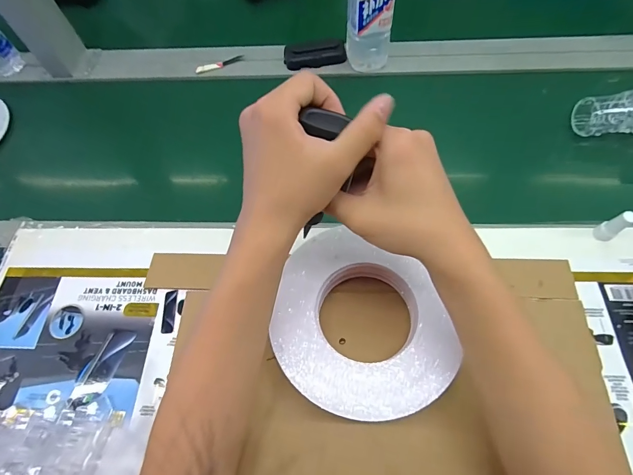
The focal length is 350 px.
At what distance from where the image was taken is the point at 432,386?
1.057ft

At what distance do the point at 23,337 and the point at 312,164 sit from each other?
0.430m

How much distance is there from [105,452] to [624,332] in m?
0.569

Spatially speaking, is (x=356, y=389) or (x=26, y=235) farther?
(x=26, y=235)

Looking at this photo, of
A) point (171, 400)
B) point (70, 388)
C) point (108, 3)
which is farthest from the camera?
point (108, 3)

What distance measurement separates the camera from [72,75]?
0.637 m

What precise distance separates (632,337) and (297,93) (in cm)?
43.6

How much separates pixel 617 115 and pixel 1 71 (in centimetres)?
104.5

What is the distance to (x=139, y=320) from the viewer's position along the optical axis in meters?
0.427

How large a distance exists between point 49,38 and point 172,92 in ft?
0.998

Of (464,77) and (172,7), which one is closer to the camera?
(464,77)

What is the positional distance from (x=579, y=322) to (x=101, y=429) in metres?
0.522

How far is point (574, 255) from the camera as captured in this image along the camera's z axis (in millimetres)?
431

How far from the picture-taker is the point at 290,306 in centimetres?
36.1

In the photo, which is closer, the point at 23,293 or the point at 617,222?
the point at 617,222

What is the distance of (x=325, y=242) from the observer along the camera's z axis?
15.10 inches

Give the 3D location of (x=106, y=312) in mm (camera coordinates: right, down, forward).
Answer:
(-258, 92, 435)

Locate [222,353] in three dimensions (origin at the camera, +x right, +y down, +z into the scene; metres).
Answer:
(-0.076, 0.094, 0.287)

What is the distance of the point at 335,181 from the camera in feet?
0.838

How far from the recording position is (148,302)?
43.6cm

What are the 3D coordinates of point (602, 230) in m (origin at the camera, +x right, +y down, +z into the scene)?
(0.347, -0.009, 0.429)

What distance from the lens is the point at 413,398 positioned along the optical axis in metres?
0.318

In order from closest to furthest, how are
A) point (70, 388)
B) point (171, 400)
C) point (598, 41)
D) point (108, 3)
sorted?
point (171, 400) → point (70, 388) → point (598, 41) → point (108, 3)
